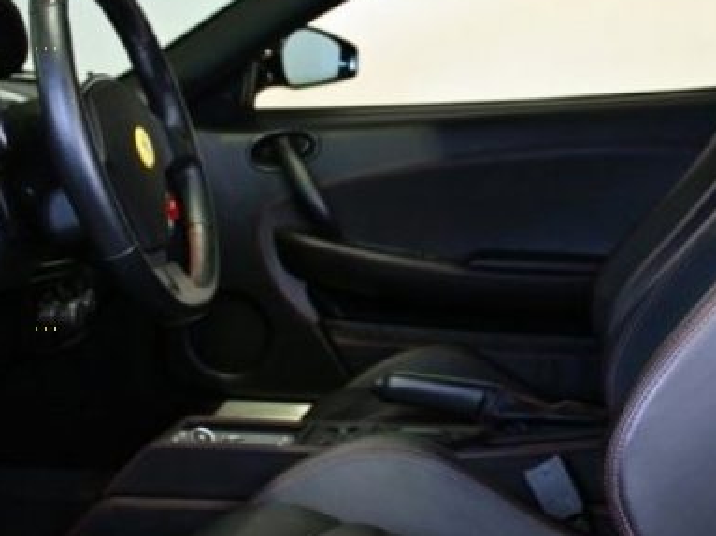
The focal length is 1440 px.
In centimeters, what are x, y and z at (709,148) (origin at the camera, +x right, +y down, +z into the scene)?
(47, -16, 192)

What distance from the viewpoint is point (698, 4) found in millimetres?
2665

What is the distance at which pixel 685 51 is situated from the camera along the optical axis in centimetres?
273

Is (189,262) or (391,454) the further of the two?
(189,262)

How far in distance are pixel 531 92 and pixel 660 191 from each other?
372 millimetres

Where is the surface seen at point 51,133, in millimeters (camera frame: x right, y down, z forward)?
(-313, -138, 1479)

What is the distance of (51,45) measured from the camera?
149 cm

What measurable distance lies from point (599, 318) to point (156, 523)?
26.2 inches

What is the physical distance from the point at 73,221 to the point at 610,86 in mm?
1224

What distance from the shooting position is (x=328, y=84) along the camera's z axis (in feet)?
8.22

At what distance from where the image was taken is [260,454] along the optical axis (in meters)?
1.74

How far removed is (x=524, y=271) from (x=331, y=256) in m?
0.33

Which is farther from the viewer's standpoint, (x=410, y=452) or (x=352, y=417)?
(x=352, y=417)

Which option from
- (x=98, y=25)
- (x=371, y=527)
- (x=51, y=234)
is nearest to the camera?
(x=371, y=527)

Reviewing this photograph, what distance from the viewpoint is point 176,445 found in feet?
5.81

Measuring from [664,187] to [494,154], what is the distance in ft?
0.96

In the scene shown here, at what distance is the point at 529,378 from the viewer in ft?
7.59

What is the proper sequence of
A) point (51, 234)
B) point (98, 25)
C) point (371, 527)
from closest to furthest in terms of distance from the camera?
point (371, 527)
point (51, 234)
point (98, 25)

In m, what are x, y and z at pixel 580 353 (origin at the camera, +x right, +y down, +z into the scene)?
(0.36, 0.14, 2.31)

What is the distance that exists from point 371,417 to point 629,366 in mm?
586

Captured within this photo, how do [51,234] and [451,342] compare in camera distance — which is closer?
[51,234]

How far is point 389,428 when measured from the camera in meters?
1.83

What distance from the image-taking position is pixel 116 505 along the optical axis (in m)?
1.77
